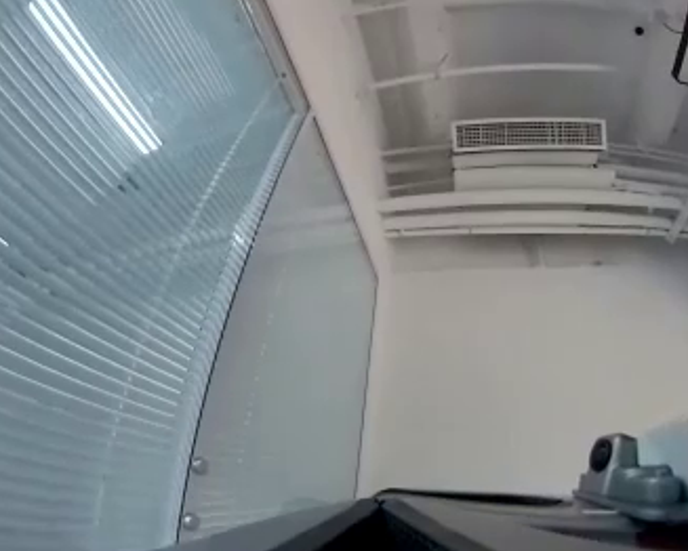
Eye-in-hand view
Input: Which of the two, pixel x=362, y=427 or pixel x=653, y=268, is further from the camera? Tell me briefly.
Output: Pixel x=653, y=268, by depth.
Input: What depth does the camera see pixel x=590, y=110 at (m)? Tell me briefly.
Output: 1.81 metres or so.
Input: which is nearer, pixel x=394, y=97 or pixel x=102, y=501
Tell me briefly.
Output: It looks like pixel x=102, y=501 is nearer.
